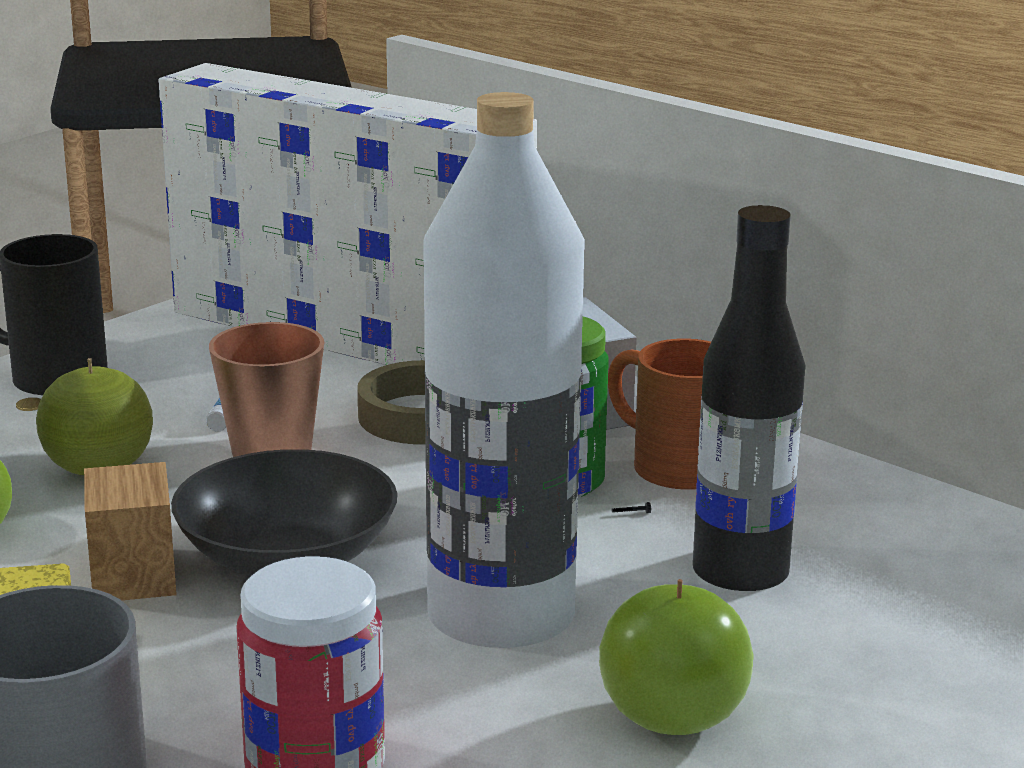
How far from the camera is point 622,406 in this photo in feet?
4.351

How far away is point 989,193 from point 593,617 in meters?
0.462

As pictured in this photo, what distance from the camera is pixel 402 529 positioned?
1.218 metres

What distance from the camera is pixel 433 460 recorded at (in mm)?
1066

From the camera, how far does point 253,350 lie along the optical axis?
1322 mm

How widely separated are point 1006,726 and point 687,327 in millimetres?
614

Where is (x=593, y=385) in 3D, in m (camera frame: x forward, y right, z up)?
(1.226, 0.053, -0.001)

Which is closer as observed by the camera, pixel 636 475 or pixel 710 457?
pixel 710 457

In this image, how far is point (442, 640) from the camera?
1.095 m

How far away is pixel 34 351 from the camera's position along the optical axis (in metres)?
1.391

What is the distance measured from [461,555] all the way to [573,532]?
6.8 centimetres

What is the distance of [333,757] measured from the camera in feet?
3.078

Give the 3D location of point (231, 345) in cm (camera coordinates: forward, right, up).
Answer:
(131.1, -19.4, 2.7)

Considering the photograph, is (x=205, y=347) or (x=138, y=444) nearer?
(x=138, y=444)

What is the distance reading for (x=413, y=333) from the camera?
1436 millimetres

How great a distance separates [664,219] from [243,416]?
0.444 m

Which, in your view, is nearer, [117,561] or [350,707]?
[350,707]
